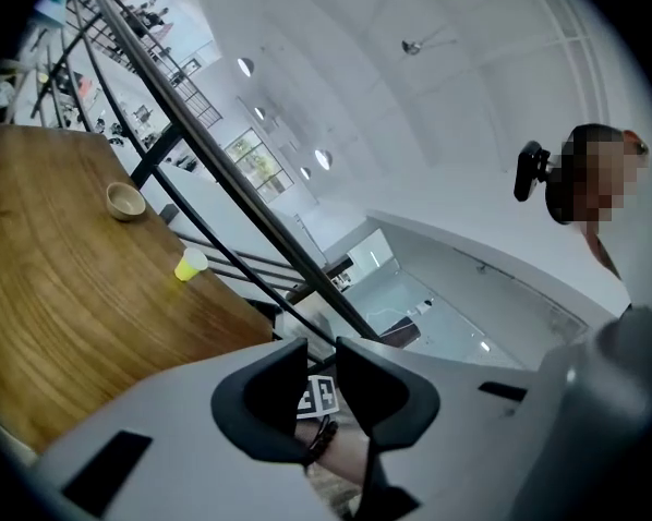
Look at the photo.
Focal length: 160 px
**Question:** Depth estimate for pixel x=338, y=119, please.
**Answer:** The camera is 137 in from pixel x=338, y=119.

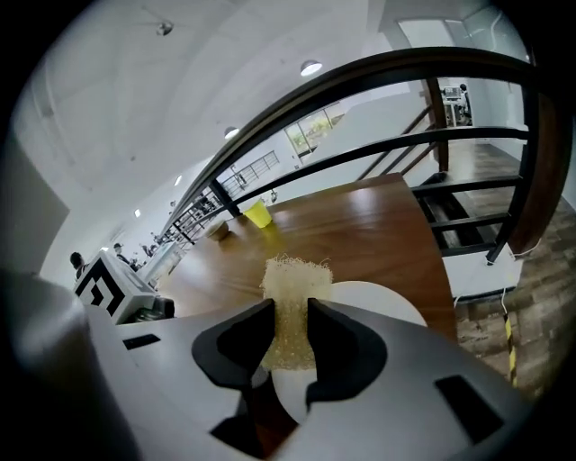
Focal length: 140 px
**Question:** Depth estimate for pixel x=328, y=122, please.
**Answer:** The camera is 190 in from pixel x=328, y=122.

